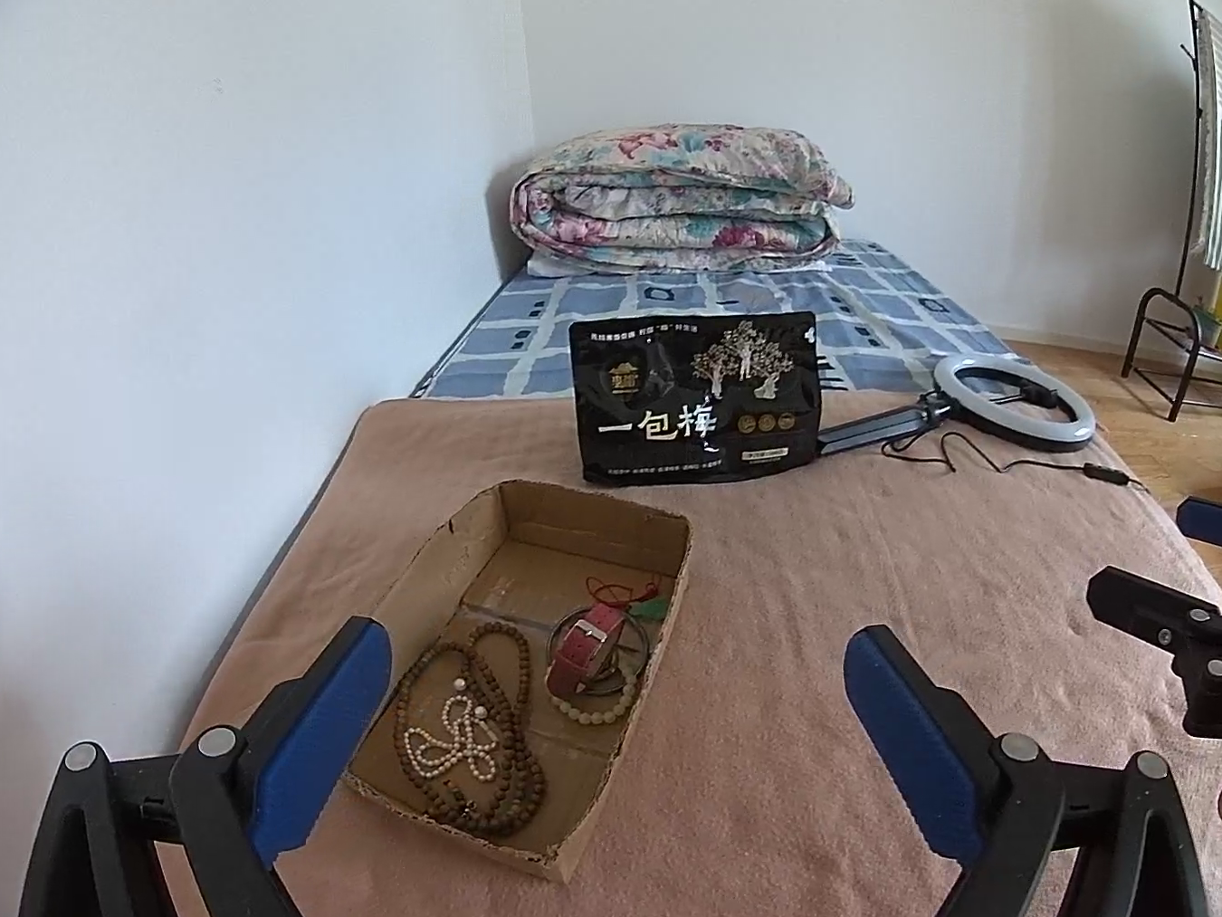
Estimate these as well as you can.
Grasp planning: width of the black snack pouch?
Answer: 15.8 cm
Is the folded floral quilt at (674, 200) nearer to the camera than the red-strap watch, or the other way round?
Answer: the red-strap watch
which of the open cardboard box and the black snack pouch does the camera see from farther away
Answer: the black snack pouch
Figure out the length of the black snack pouch.
Answer: 23.4 cm
how far between the folded floral quilt and the black snack pouch at (697, 399)
Answer: 77.2 cm
